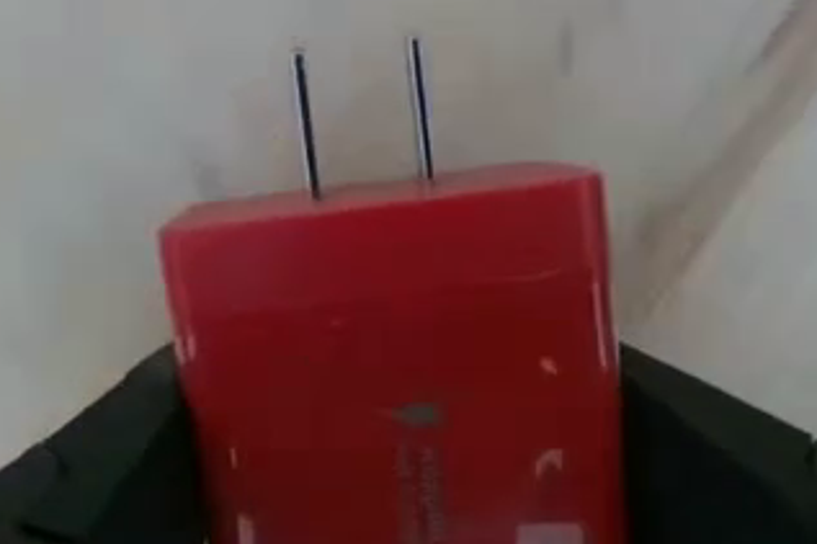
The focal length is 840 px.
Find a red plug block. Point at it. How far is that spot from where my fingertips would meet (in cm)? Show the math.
Where the fingertips would meet: at (393, 366), depth ≈ 11.0 cm
Red plug block: at (387, 421), depth ≈ 8.1 cm
Forward = object depth − fingertip depth = 8.1 − 11.0 = -2.9 cm
Right of the fingertips ≈ -0.3 cm
Down from the fingertips ≈ 0.0 cm
Straight-line distance = √(forward² + right² + down²) = √((-2.9)² + (-0.3)² + 0.0²) = 2.9 cm
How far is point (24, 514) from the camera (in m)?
0.063
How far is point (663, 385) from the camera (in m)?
0.088
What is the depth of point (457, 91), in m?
0.125
